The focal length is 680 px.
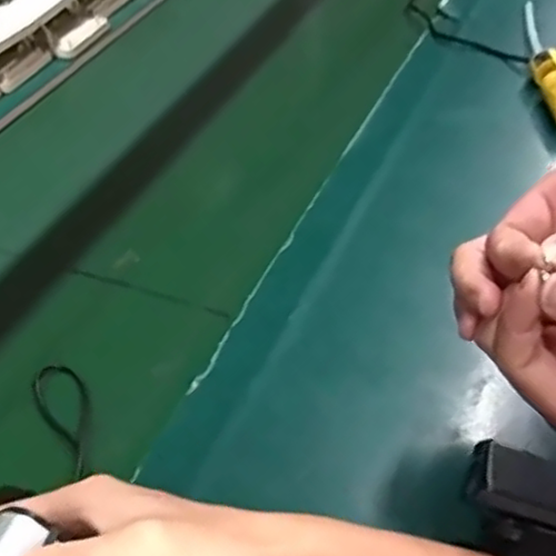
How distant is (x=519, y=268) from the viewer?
0.33 meters

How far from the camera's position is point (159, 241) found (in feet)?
4.72

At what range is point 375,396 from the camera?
46.9cm

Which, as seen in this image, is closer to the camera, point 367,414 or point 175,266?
point 367,414

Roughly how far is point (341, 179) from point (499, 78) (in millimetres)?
279

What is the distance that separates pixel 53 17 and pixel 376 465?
78.2cm

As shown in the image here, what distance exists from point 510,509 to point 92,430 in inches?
11.77

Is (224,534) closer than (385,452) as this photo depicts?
Yes

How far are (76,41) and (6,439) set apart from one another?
54.8 centimetres

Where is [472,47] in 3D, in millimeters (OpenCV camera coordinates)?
(225, -268, 836)

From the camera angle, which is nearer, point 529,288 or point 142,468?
point 529,288

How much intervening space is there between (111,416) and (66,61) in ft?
1.95

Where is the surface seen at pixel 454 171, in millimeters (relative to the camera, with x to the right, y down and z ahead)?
(166, -100, 671)

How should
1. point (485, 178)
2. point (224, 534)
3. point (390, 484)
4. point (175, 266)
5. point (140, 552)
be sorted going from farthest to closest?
point (175, 266) → point (485, 178) → point (390, 484) → point (224, 534) → point (140, 552)

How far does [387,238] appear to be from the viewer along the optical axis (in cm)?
58.5

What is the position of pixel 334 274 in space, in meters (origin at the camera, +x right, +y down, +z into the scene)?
(0.044, -0.002, 0.549)

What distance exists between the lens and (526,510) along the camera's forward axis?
267 millimetres

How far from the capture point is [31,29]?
895 mm

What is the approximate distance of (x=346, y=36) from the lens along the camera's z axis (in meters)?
1.23

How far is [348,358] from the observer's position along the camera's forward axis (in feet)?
1.60

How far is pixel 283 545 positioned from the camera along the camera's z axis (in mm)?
247

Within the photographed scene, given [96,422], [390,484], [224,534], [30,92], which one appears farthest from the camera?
[30,92]

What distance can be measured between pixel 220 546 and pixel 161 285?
124.6 centimetres
